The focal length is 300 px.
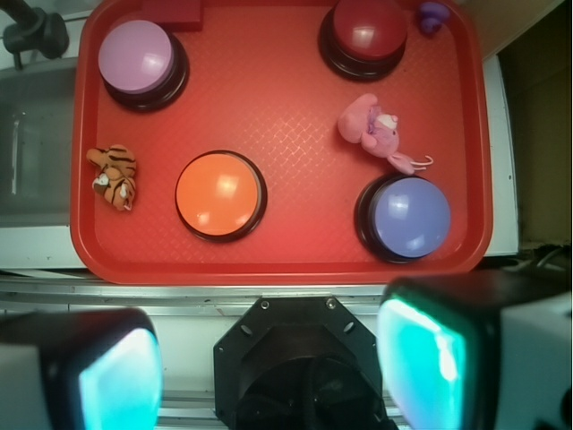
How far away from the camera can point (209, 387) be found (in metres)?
0.273

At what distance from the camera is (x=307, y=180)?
283 mm

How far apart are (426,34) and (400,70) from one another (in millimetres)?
52

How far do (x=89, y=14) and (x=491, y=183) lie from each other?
445mm

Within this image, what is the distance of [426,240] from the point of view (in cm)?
25.0

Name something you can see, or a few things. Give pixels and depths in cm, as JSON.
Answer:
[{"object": "orange button", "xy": [218, 195], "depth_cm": 25.0}, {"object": "blue button", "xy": [409, 218], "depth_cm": 24.9}, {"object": "striped toy tiger", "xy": [115, 176], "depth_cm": 24.8}, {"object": "pink toy", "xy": [376, 127], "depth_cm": 25.6}]

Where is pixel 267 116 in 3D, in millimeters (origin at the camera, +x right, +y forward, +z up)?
(-5, 284, 100)

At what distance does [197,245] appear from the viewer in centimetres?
28.0

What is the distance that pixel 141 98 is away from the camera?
268 mm

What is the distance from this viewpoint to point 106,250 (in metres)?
0.278

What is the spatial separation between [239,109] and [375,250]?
185 mm

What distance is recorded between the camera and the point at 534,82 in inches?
10.46

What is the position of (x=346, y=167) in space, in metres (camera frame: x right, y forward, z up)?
(0.071, 0.283, 0.050)

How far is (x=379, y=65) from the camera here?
270mm

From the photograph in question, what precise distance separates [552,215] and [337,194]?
21.4cm
